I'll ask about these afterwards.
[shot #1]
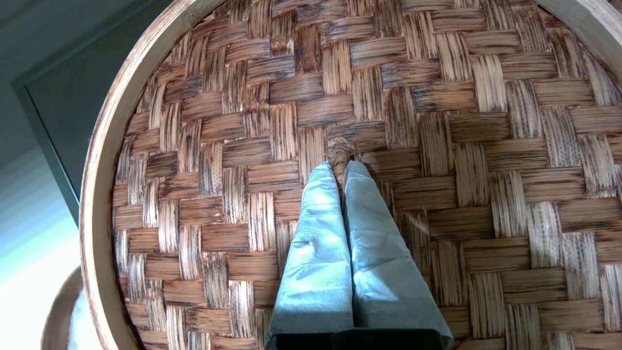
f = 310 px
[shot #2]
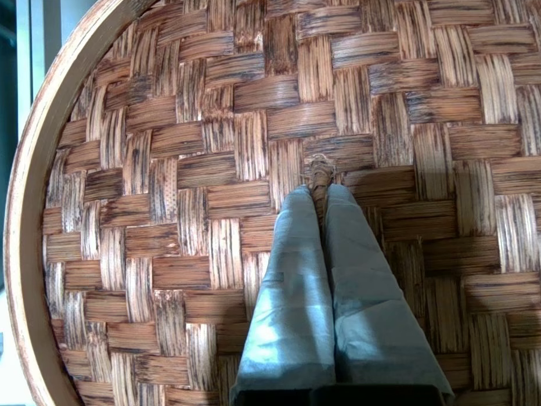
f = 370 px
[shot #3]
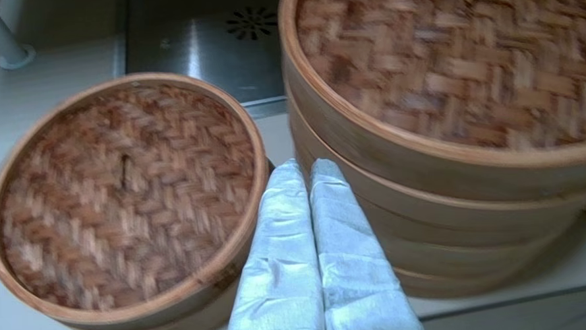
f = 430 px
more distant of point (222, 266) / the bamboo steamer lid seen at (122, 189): The bamboo steamer lid seen at (122, 189)
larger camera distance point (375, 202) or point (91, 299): Point (91, 299)
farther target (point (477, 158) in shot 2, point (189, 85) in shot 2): Point (189, 85) in shot 2
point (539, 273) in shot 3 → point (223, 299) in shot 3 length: 30.6 cm
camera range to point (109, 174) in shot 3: 40.3 cm
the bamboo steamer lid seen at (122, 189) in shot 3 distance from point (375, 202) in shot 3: 23.9 cm
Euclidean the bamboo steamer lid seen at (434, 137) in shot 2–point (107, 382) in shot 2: 17.6 cm
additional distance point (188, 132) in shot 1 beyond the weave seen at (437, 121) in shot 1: 2.9 cm
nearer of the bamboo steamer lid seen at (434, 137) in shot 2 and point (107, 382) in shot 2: The bamboo steamer lid seen at (434, 137) in shot 2
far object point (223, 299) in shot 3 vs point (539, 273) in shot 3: Point (539, 273) in shot 3
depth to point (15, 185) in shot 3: 40.6 cm
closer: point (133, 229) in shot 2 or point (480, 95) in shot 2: Point (480, 95) in shot 2
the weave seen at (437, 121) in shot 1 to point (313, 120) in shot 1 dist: 6.2 cm
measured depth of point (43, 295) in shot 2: 17.9 cm
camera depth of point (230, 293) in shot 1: 16.1 cm
